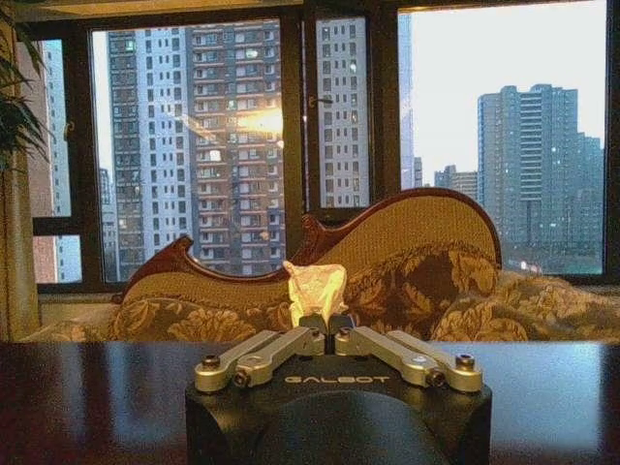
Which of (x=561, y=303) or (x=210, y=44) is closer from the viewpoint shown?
(x=561, y=303)

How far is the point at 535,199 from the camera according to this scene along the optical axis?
1.97 m

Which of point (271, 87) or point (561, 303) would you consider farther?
point (271, 87)

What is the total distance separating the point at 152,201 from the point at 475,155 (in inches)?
71.23

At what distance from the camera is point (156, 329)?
1.28 metres

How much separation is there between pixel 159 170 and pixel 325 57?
1.12m

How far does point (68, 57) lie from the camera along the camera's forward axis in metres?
2.08

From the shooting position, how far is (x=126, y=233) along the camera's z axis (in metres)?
2.20

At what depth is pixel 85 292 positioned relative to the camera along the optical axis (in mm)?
2207

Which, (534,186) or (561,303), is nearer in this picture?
(561,303)

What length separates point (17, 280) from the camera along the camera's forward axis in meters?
1.88

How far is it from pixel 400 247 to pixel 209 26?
5.366 ft

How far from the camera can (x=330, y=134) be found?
6.709 feet

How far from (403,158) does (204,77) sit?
3.929ft

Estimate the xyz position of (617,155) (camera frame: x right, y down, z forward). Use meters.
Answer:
(1.582, -0.394, 1.897)

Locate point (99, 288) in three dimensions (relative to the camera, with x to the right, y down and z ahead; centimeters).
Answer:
(-120.9, 32.3, 220.9)

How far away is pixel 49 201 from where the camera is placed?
7.144 ft

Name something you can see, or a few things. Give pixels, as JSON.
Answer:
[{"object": "scrap", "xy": [315, 289]}]
